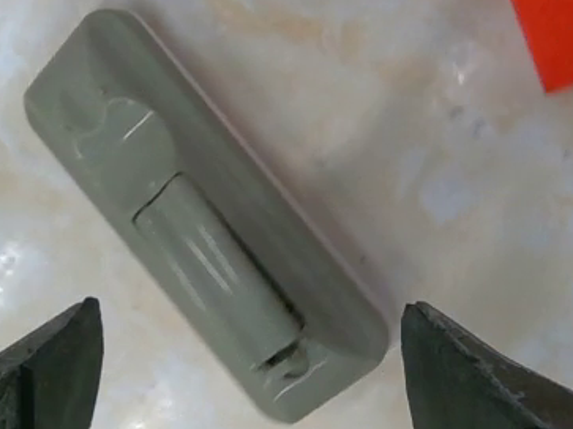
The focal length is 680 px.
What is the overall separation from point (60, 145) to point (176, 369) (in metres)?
0.085

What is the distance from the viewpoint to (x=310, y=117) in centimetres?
20.0

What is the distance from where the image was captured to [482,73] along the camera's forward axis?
0.182 metres

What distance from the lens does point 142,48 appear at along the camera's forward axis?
0.199 metres

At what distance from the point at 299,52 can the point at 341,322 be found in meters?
0.078

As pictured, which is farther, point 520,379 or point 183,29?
point 183,29

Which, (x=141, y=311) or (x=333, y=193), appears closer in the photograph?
(x=333, y=193)

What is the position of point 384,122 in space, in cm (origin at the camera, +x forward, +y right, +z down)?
(19.3, 2.7, -2.6)

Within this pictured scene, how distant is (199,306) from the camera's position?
19.7 centimetres

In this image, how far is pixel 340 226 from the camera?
8.02 inches

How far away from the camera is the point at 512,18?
0.581 feet

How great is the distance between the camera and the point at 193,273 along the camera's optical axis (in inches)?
7.71

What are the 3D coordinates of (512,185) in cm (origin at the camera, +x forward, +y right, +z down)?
(18.5, 6.1, -0.8)

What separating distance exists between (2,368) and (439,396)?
0.073m

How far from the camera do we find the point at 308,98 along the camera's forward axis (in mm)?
199

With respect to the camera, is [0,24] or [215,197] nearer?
[215,197]

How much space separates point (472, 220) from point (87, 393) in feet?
0.369

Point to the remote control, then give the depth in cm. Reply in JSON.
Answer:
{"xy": [207, 254], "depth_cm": 19.2}
